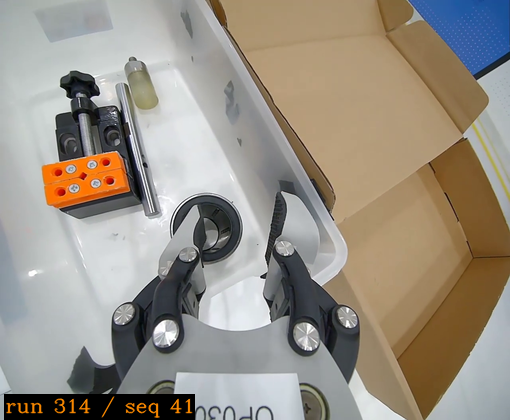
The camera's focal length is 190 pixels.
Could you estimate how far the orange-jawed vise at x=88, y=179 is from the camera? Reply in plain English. The orange-jawed vise at x=88, y=179 appears at a camera distance of 0.145 m.
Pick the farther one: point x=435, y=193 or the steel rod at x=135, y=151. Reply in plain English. Between point x=435, y=193 and the steel rod at x=135, y=151, the object deeper in the scene is point x=435, y=193.
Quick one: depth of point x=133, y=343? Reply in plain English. The camera is separated from point x=133, y=343 by 0.063 m.
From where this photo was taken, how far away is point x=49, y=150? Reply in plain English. Looking through the camera, point x=49, y=150 is about 0.183 m away.
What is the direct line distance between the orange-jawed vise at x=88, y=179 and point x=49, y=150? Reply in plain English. The segment joining the orange-jawed vise at x=88, y=179 and point x=49, y=150 has a length of 0.088 m.
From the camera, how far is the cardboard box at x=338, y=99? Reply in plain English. In camera coordinates, the cardboard box at x=338, y=99 has a depth of 0.217 m.
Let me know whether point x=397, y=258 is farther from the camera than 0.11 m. yep
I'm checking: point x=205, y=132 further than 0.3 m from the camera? nope
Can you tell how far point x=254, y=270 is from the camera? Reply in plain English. Point x=254, y=270 lies at roughly 0.205 m from the camera.
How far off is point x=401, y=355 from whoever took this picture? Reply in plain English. In this image, the depth of point x=401, y=355 is roughly 0.227 m.
